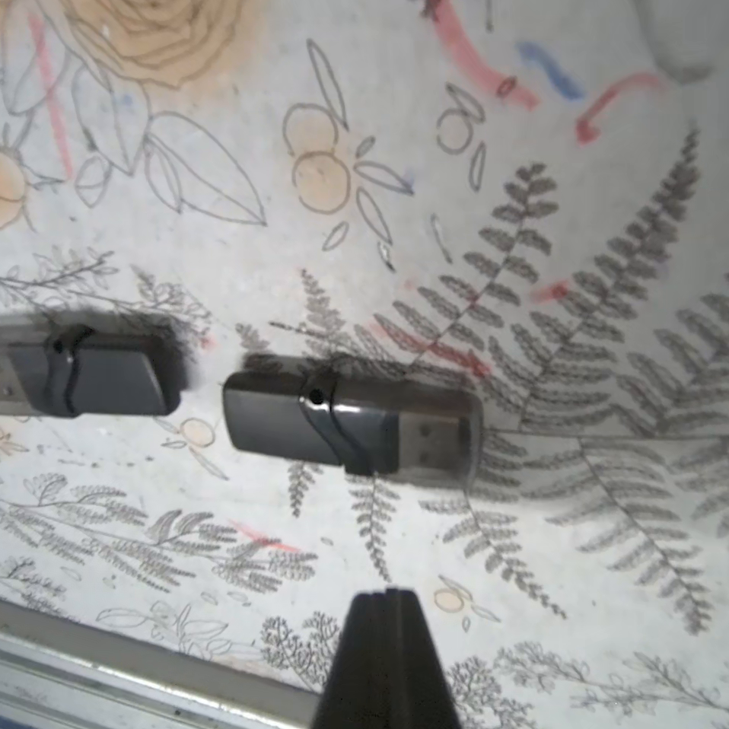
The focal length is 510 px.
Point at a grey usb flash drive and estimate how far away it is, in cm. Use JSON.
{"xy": [398, 430], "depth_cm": 10.2}
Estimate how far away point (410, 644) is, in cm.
7.8
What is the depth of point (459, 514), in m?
0.117
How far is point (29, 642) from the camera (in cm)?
18.7
